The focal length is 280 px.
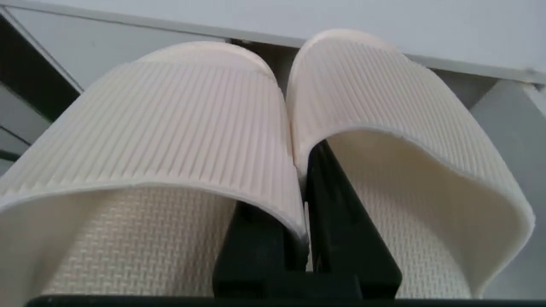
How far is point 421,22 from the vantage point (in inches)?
13.43

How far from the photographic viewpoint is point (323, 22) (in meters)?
0.35

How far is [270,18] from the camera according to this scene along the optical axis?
365mm
